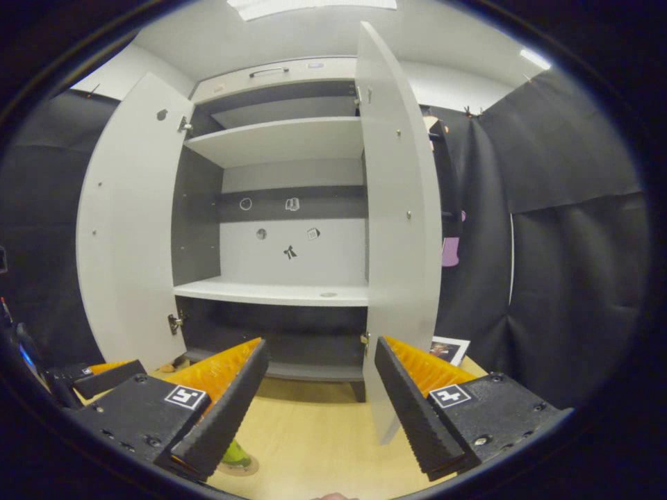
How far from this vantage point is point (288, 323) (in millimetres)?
774

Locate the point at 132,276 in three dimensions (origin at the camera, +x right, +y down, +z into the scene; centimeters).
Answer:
(-41.5, 6.0, 31.8)

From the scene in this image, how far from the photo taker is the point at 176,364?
0.546m

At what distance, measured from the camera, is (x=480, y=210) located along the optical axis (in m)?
0.880

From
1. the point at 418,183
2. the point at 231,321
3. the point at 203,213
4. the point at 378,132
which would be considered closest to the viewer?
the point at 418,183

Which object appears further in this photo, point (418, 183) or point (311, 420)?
point (311, 420)

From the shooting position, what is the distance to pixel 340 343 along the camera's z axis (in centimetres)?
61.7

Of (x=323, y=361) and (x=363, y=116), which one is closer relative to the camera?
(x=363, y=116)

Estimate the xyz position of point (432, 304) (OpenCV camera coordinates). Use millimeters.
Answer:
(79, 48, 160)

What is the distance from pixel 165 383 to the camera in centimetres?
6.0

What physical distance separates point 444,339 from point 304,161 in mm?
827

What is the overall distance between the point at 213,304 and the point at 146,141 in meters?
0.618

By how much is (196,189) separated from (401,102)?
61.2cm

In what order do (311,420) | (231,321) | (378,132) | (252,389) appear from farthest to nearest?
(231,321), (311,420), (378,132), (252,389)

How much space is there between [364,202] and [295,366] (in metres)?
0.597

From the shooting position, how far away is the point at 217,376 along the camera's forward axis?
8.5 centimetres

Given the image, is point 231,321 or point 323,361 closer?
point 323,361

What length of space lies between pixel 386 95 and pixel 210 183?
2.094 feet

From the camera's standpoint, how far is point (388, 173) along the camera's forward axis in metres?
0.261

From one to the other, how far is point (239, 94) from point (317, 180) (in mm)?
424

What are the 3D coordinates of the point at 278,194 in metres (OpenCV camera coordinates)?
(-0.189, -0.219, 0.736)

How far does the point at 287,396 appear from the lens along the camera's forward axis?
48.4 centimetres

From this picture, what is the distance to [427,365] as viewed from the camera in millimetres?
100
